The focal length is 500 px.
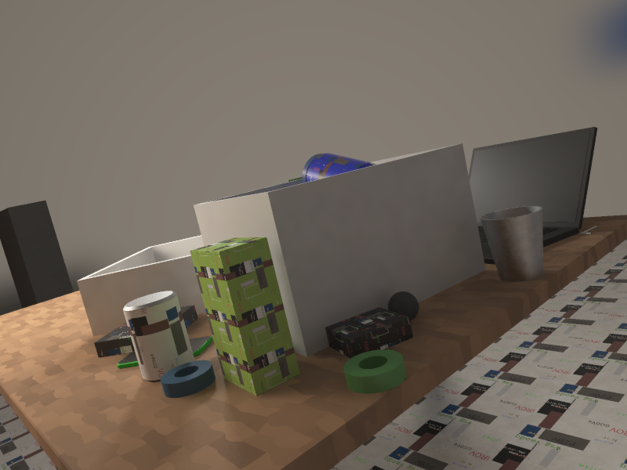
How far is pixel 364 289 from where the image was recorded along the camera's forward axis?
27.59 inches

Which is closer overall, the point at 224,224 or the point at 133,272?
the point at 224,224

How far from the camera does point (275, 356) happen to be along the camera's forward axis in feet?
1.896

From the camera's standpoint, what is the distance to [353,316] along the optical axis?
68.9 cm

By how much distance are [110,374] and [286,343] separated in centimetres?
34.0

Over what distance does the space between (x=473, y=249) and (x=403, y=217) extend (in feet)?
0.558

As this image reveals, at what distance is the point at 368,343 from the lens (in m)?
0.603

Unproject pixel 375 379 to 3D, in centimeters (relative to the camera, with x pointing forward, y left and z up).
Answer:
(50.6, -6.3, -14.8)

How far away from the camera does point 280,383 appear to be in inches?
22.89

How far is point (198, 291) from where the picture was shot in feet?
3.280

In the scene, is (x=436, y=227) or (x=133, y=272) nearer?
(x=436, y=227)

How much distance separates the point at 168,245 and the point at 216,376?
801mm

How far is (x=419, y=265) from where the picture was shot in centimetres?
76.3

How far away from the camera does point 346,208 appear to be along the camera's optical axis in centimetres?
68.5

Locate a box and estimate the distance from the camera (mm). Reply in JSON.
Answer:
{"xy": [246, 312], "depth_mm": 558}

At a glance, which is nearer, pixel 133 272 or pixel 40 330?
pixel 133 272

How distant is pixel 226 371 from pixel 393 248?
29.4 cm

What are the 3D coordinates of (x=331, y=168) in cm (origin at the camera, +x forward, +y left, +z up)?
(80.3, -2.9, 10.7)
